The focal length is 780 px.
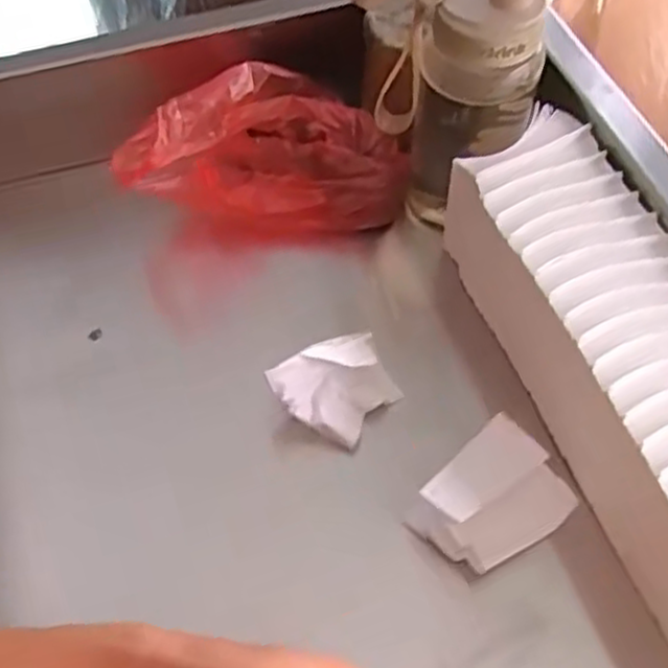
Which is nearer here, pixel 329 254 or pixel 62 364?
pixel 62 364

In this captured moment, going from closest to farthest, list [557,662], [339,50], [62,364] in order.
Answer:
[557,662] → [62,364] → [339,50]

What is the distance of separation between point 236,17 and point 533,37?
25.8cm

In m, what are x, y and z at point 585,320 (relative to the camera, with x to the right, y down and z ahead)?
(0.149, -0.008, 0.477)

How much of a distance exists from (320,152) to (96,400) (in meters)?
0.27

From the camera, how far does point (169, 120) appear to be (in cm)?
56.1

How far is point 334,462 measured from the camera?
1.722 ft

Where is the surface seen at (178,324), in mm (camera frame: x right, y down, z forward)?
(-118, -7, 583)

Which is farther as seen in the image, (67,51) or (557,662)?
(67,51)

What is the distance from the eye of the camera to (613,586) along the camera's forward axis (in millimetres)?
477

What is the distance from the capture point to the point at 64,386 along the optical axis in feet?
1.81

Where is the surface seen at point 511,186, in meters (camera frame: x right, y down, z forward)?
(0.118, -0.098, 0.535)

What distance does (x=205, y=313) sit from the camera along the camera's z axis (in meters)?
0.59

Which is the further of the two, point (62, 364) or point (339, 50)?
point (339, 50)

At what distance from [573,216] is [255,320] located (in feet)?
0.77

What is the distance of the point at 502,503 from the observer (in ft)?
1.57

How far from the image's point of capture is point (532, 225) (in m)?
0.52

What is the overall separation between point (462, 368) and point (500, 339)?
35 mm

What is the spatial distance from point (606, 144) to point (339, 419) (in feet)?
0.87

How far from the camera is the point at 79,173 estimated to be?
0.68m

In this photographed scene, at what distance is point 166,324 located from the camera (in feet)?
1.92

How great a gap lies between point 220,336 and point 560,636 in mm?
300

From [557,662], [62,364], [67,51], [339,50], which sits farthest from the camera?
[339,50]
